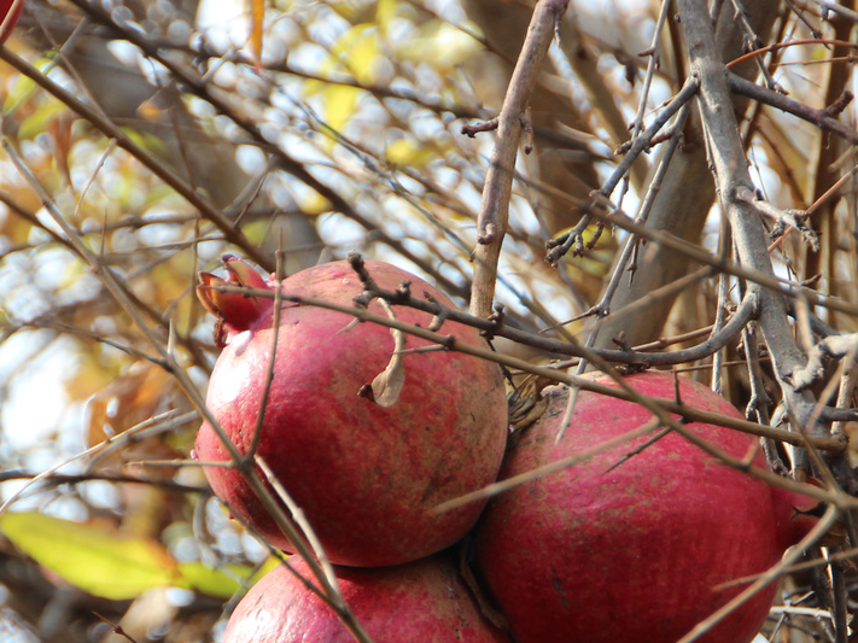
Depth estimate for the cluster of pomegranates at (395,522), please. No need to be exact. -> 58 centimetres
